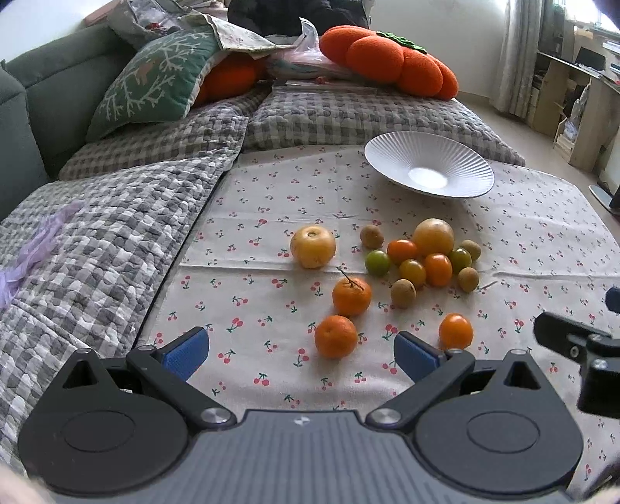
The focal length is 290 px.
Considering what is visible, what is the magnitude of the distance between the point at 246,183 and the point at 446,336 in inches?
14.65

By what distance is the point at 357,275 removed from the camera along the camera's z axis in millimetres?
316

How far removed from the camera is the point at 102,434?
4.4cm

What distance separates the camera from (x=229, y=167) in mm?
486

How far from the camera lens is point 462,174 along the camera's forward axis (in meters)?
0.405

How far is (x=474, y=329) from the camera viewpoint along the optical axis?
256mm

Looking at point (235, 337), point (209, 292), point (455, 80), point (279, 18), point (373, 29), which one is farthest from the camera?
point (373, 29)

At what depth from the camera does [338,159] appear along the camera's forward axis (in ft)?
1.575

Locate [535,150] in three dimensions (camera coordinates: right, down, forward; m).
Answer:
(1.591, -0.777, 1.353)

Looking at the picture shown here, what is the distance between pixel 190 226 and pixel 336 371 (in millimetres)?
260

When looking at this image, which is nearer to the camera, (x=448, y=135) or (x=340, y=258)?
(x=340, y=258)

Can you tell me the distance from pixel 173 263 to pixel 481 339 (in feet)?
1.217

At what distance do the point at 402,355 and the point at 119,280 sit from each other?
0.962 ft

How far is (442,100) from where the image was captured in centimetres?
56.5

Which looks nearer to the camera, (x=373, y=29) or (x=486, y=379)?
(x=486, y=379)

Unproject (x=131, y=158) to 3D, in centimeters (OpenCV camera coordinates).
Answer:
(-36.1, -22.6, 51.0)

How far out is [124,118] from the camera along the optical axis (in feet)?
1.654

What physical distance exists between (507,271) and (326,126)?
0.402 metres

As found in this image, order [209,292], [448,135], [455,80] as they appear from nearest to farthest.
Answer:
[209,292] → [448,135] → [455,80]

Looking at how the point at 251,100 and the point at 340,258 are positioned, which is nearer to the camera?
the point at 340,258

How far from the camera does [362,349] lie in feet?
0.839

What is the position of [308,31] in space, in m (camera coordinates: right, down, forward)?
(0.021, -0.658, 0.619)

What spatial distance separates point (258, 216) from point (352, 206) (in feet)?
0.432
